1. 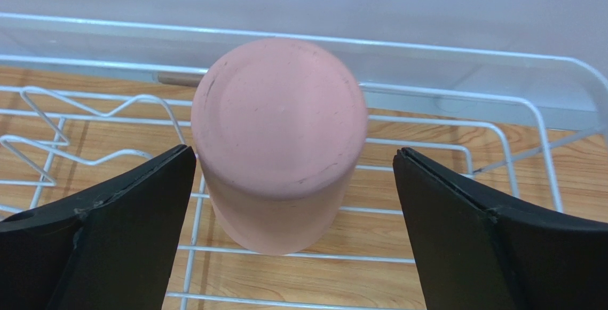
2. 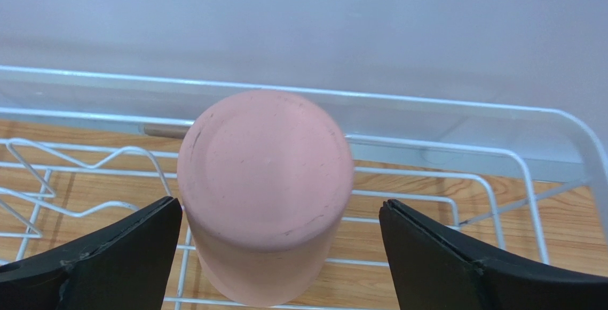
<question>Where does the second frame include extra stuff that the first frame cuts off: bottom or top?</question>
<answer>top</answer>
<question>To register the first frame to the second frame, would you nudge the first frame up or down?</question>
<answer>down</answer>
